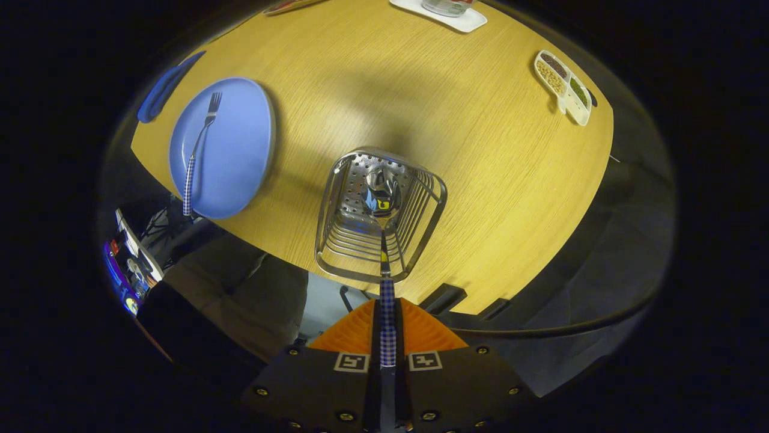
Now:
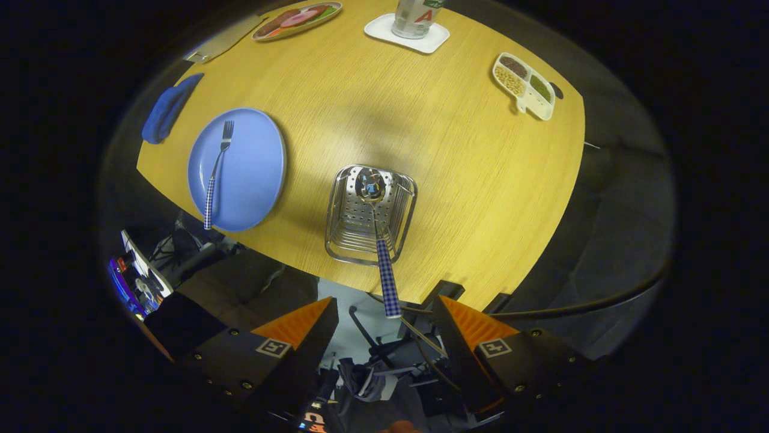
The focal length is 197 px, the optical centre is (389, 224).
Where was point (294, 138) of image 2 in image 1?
[289, 109]
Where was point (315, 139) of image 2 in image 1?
[315, 112]
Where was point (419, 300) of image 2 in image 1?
[417, 301]
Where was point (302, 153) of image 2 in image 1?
[297, 127]
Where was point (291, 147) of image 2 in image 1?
[283, 120]
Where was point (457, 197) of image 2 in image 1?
[478, 196]
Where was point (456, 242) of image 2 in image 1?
[467, 246]
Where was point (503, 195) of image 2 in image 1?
[526, 199]
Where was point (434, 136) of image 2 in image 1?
[462, 121]
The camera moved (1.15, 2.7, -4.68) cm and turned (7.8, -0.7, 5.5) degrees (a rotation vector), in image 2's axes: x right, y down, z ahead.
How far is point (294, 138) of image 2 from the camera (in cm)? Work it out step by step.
Same point in image 1: (289, 109)
Lens distortion: too large to triangulate
Estimated depth ≈ 23.0 cm
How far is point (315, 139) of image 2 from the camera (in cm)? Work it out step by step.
Same point in image 1: (315, 112)
Lens distortion: too large to triangulate
Estimated depth ≈ 23.6 cm
